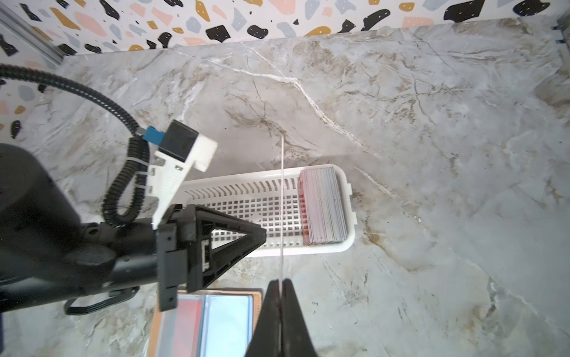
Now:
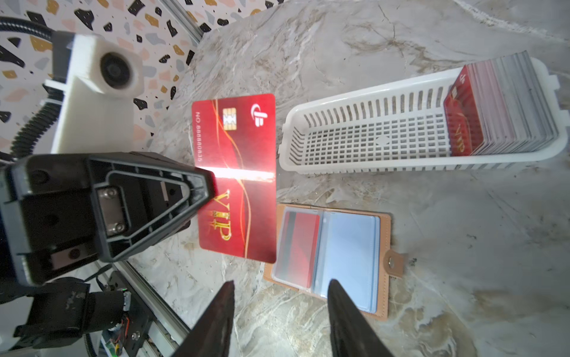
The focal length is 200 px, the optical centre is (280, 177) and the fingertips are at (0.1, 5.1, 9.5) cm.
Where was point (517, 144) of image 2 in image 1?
[328, 242]
